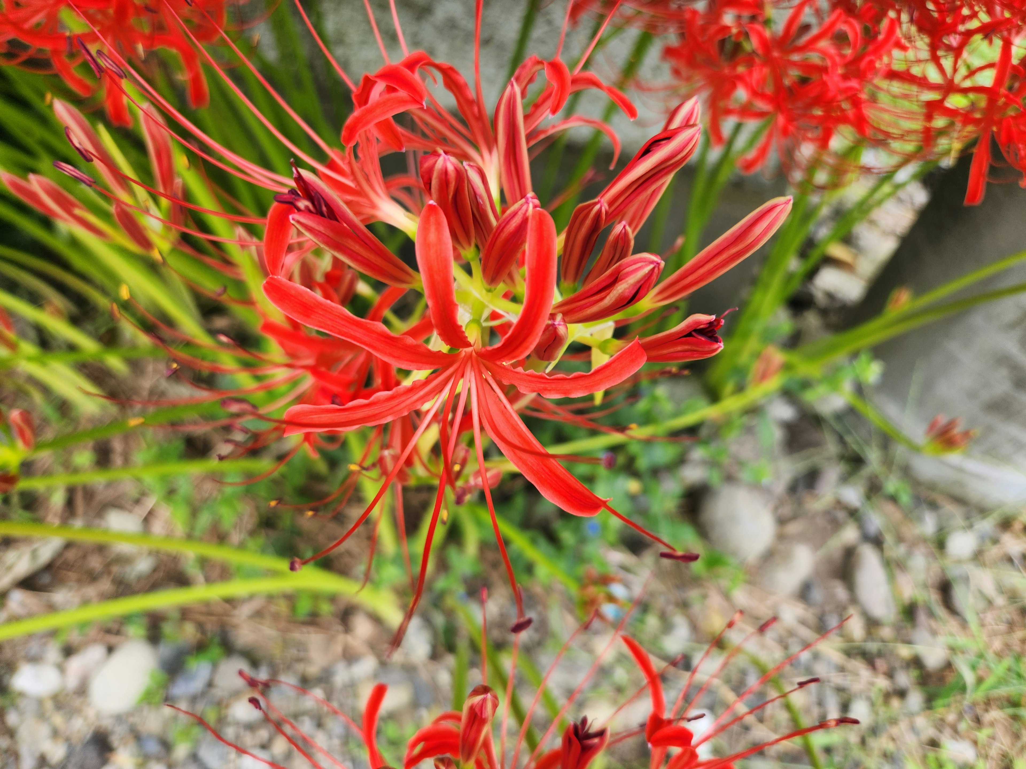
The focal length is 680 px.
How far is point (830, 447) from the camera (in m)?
0.390
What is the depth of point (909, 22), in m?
0.196
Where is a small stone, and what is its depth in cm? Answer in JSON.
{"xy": [871, 583], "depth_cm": 35.0}
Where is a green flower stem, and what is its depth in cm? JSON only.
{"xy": [144, 472], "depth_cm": 22.1}
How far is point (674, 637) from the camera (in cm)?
34.4
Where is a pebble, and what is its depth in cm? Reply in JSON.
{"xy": [123, 678], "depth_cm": 29.5}
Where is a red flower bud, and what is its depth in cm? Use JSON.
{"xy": [355, 249], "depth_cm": 14.8}
